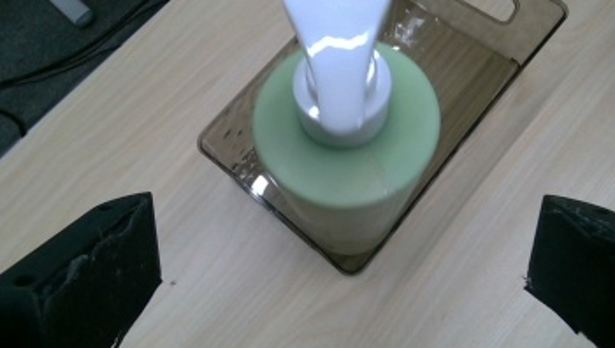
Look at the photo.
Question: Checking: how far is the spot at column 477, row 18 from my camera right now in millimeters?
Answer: 350mm

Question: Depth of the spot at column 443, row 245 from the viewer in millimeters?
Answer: 320mm

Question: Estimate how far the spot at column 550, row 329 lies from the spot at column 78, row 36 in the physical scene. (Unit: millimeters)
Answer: 1411mm

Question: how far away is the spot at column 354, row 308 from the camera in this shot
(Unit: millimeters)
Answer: 313mm

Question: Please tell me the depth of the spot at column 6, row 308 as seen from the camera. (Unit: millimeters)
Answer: 54mm

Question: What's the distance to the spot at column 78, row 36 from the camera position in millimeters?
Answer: 1208mm

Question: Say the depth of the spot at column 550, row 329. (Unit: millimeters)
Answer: 290mm

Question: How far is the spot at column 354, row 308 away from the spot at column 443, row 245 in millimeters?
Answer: 92mm

